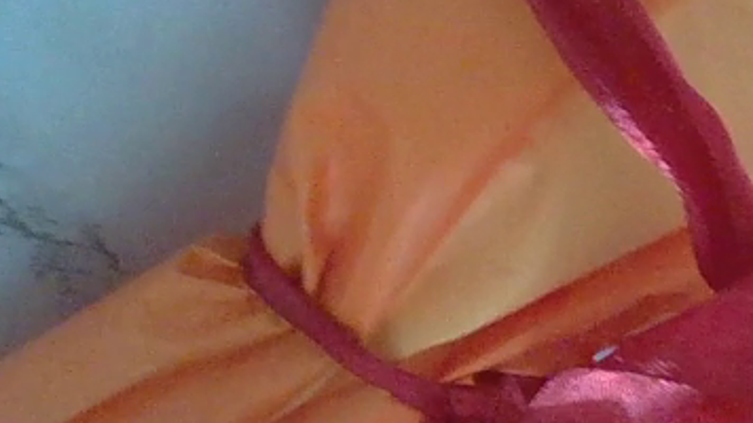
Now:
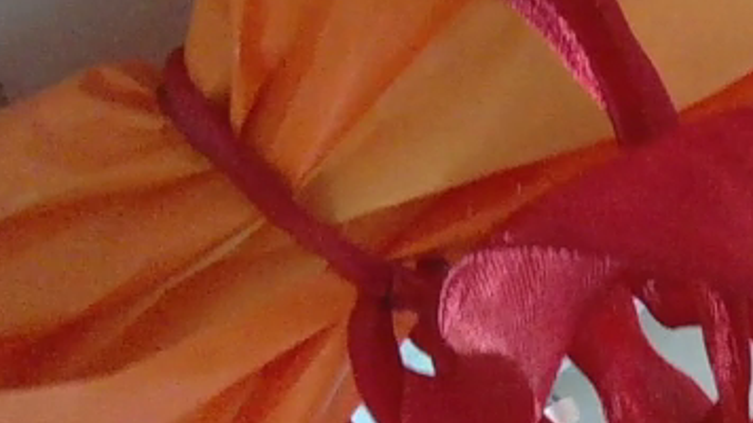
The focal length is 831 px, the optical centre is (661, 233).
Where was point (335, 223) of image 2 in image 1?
[398, 360]
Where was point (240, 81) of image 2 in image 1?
[309, 251]
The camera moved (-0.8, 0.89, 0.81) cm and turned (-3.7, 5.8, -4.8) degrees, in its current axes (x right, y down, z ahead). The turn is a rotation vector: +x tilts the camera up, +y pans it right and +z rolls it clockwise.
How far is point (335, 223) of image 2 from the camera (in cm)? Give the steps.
Same point in image 1: (398, 360)
Lens distortion: small
Without the rotation = (398, 360) rotated by (3.7, -5.8, 4.8) degrees = (296, 283)
Disparity in y = 283 − 223 = 60 px
Pixels from centre = 283 − 233 = 50 px
Depth = (focal length × move down − pixels from centre × move ahead) ÷ disparity = (831 × 0.89 − 50 × 0.81) ÷ 60 = (739.59 − 40.5) ÷ 60 = 699.09 ÷ 60 = 11.7 cm
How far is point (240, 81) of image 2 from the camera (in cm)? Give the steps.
Same point in image 1: (309, 251)
Lens distortion: small
Without the rotation = (309, 251) rotated by (3.7, -5.8, 4.8) degrees = (206, 162)
Disparity in y = 162 − 81 = 81 px
Pixels from centre = 162 − 233 = -71 px
Depth = (focal length × move down − pixels from centre × move ahead) ÷ disparity = (831 × 0.89 − (-71) × 0.81) ÷ 81 = (739.59 − (-57.51)) ÷ 81 = 797.1 ÷ 81 = 9.8 cm
